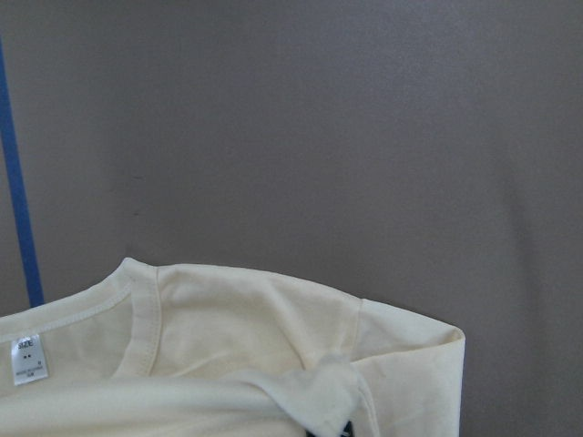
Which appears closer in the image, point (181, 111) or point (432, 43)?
point (432, 43)

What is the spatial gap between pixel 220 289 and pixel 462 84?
0.171 metres

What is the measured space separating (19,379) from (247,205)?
0.177m

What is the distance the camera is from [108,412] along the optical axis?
0.699 feet

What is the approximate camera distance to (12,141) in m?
0.263

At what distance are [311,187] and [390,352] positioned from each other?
0.098 metres

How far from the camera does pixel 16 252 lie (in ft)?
0.856

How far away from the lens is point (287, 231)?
0.770 ft

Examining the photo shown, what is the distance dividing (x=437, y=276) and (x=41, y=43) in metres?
0.274

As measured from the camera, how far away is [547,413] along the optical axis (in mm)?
212

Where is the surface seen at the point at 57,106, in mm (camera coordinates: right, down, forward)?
(-144, -68, 258)

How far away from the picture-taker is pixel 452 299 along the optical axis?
0.723 ft

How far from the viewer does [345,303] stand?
0.738 feet

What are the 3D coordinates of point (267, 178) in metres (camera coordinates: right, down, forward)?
(-0.014, -0.022, 0.237)

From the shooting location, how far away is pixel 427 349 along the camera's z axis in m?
0.215

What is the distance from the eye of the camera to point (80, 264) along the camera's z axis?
0.254 meters

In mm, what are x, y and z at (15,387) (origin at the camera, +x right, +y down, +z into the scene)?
(-170, 105, 257)

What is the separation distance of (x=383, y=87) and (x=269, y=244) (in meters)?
0.106

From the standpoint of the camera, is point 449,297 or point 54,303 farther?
point 54,303

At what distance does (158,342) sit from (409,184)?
0.167m
